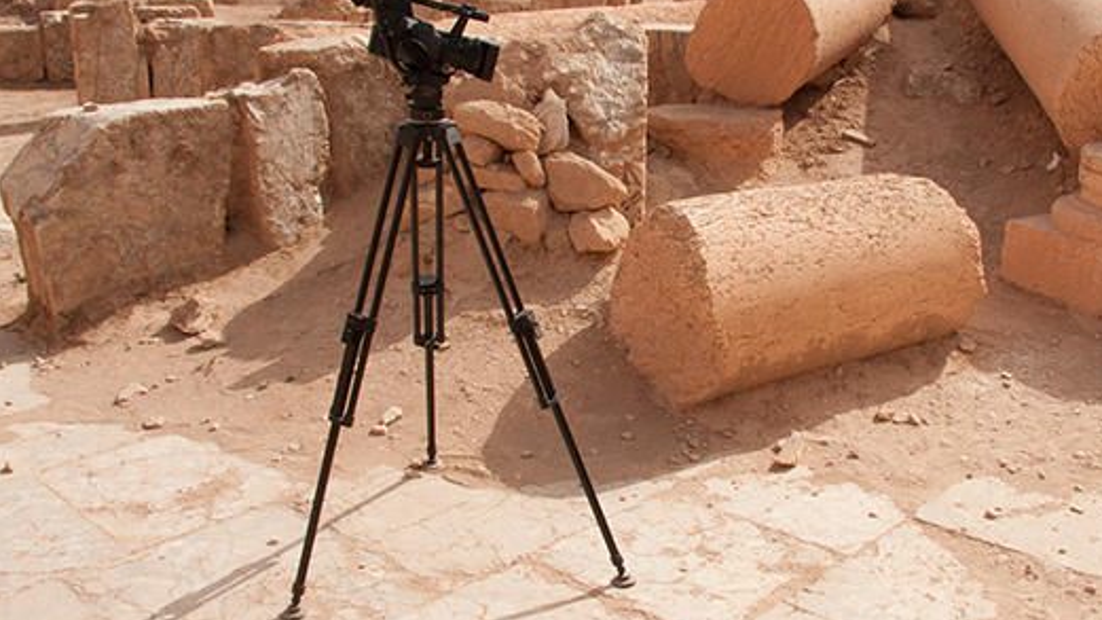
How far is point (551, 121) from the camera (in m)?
4.871
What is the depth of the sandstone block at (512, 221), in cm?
485.9
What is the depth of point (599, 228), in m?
4.875
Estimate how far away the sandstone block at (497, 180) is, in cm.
482.8
